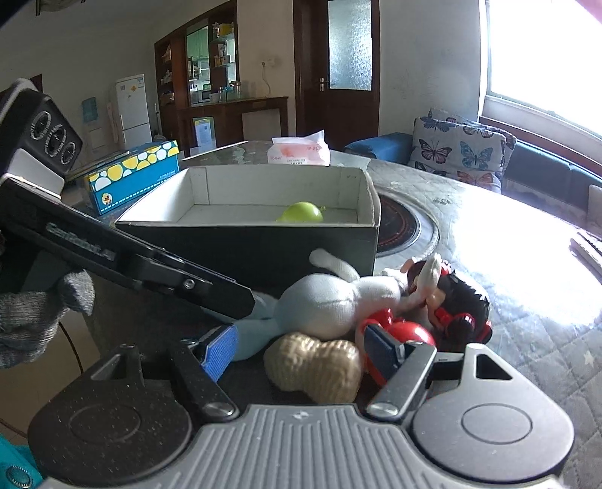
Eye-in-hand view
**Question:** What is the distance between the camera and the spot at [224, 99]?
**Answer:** It's about 2.447 metres away.

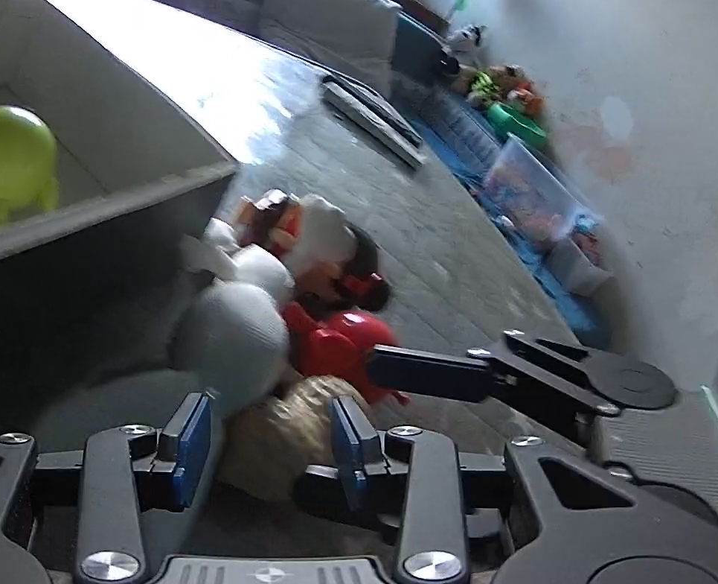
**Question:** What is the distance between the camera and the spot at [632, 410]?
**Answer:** It's about 0.197 metres away.

